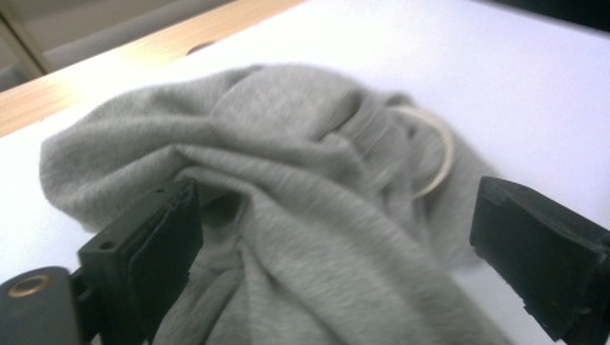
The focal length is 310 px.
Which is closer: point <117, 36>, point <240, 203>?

Point <240, 203>.

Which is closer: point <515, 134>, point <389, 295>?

Point <389, 295>.

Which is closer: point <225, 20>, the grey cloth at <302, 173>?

The grey cloth at <302, 173>.

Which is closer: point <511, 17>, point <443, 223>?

Point <443, 223>.

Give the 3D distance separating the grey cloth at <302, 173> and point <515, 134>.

Roughly 19.9cm.

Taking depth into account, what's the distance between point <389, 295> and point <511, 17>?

About 36.2cm apart.

